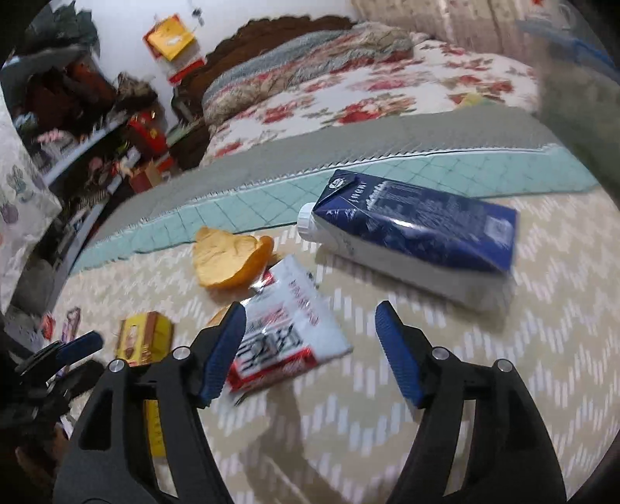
Question: Please tell me whether point (168, 141) or point (482, 230) is farther from the camera.
Answer: Between point (482, 230) and point (168, 141), the one that lies farther from the camera is point (168, 141).

Question: Please tell me whether point (216, 247) or point (478, 282) is farther from the camera.
Answer: Between point (478, 282) and point (216, 247), the one that lies farther from the camera is point (216, 247).

Question: Please tell me whether point (365, 358) or point (117, 194) is farther from the camera.
Answer: Between point (117, 194) and point (365, 358), the one that lies farther from the camera is point (117, 194).

Question: If I'm looking through this camera, how far away is point (400, 192)? (in centimeters)
Answer: From the viewpoint of this photo, point (400, 192) is 12.2 cm away.

Question: How far do you reckon point (168, 141) is from point (482, 230)? (in centimeters)
Answer: The estimated distance from point (482, 230) to point (168, 141) is 205.3 cm.

Question: Roughly how far is point (117, 194) from point (216, 247) in the actual scene? (in centimeters)
Answer: The vector from point (117, 194) to point (216, 247) has a length of 154.8 cm.

Question: Could you tell me how far apart point (400, 192) and point (365, 358) really are? (in centimeters)
Answer: The distance separating point (400, 192) and point (365, 358) is roughly 9.4 cm.

